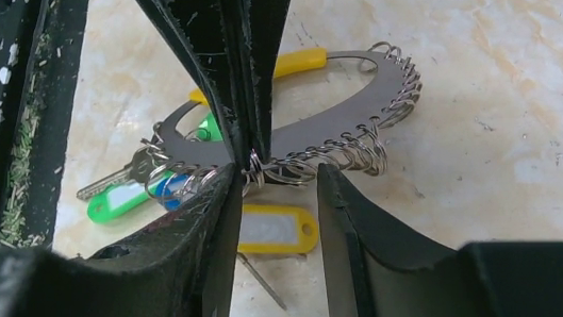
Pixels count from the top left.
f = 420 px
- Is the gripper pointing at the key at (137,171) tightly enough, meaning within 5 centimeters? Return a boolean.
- False
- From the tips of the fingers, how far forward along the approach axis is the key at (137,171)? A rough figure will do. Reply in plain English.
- The key at (137,171): 4 centimeters.
